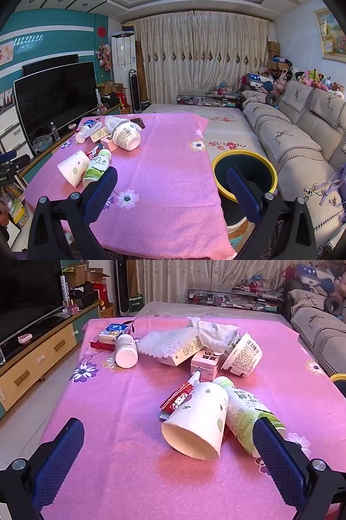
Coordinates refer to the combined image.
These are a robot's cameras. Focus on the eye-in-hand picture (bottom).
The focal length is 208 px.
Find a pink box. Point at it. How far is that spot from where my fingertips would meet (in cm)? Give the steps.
Where the fingertips would meet: at (165, 418), depth ≈ 13.1 cm
Pink box: at (204, 364), depth ≈ 38.4 cm
Ahead = object depth - fingertip depth = 38.4 - 13.1 = 25.3 cm
Right of the fingertips ≈ 7.3 cm
Down from the fingertips ≈ -3.4 cm
Distance = sqrt(ahead^2 + right^2 + down^2) = sqrt(25.3^2 + 7.3^2 + (-3.4)^2) = 26.6 cm
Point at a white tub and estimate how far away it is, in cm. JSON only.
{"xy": [243, 356], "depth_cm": 36.3}
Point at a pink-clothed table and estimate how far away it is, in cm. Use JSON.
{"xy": [134, 465], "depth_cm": 24.7}
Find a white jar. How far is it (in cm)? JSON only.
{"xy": [126, 351], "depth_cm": 41.5}
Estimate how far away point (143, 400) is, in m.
0.35
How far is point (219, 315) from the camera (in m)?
2.22
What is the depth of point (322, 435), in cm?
26.1
